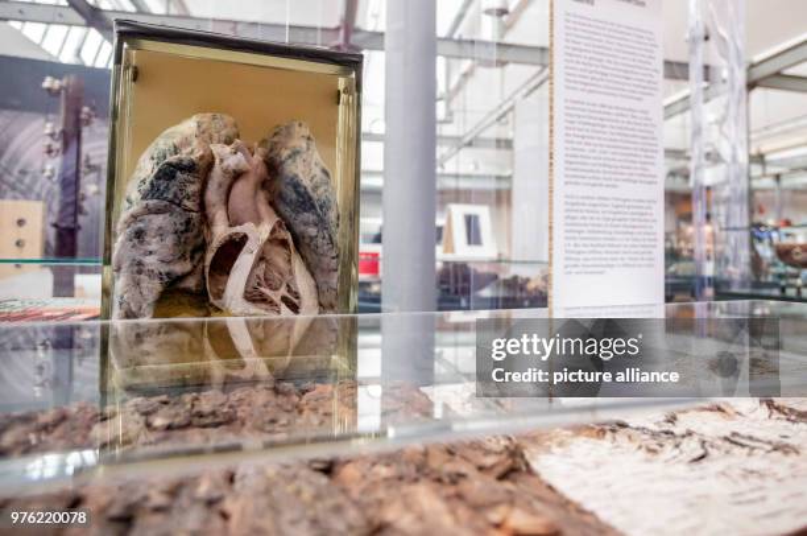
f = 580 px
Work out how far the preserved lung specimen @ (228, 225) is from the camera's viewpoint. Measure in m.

approximately 0.663 metres

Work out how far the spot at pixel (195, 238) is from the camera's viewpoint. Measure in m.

approximately 0.655 metres

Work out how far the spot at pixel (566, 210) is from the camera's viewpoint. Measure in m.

approximately 0.973 metres

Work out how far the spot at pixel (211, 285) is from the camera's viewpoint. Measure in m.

approximately 0.670 metres

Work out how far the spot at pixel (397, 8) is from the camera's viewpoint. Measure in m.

approximately 0.938 metres

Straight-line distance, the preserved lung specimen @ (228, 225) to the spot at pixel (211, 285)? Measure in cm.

approximately 7.3 centimetres

